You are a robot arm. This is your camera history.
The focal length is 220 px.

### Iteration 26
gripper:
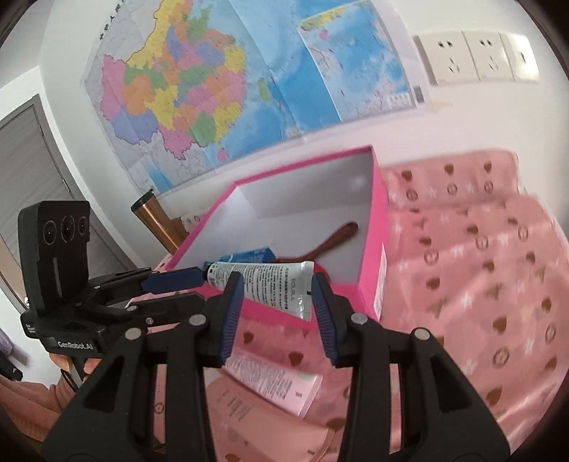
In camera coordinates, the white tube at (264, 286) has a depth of 140 millimetres.
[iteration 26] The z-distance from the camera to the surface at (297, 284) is 128 millimetres.
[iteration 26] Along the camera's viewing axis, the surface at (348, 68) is 261 millimetres out.

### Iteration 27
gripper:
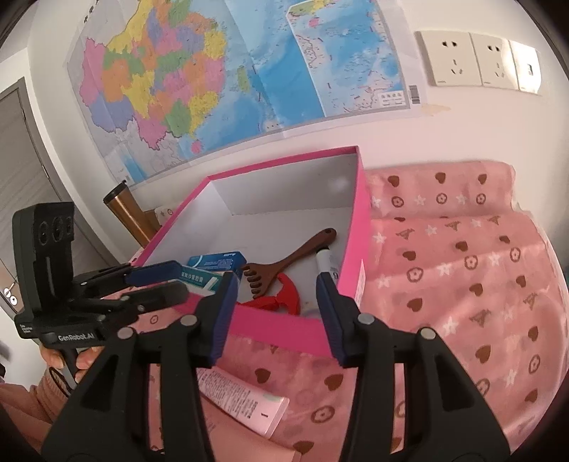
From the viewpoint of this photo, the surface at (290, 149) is 360 millimetres away.

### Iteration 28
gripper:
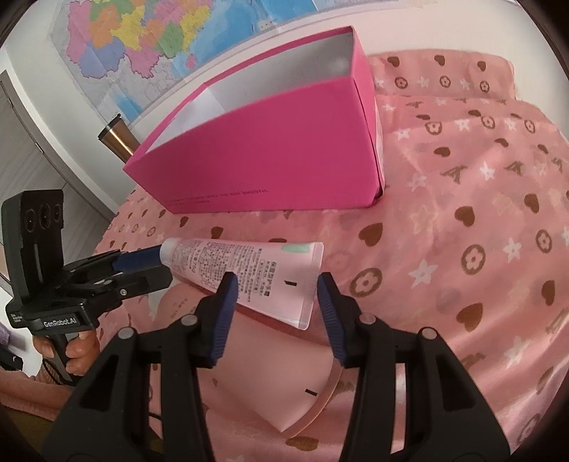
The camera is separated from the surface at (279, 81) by 312 millimetres.
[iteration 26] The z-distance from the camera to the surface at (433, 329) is 158 millimetres.
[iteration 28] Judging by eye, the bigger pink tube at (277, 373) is 107 millimetres from the camera.
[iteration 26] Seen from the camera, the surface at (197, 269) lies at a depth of 180 millimetres.
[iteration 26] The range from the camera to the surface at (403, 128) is 287 millimetres.
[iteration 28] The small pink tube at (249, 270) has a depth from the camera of 134 millimetres.
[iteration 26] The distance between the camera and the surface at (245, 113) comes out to 384 millimetres.
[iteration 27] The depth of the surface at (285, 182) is 362 millimetres.
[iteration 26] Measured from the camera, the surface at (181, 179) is 587 millimetres away.
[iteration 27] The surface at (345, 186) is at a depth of 322 millimetres.
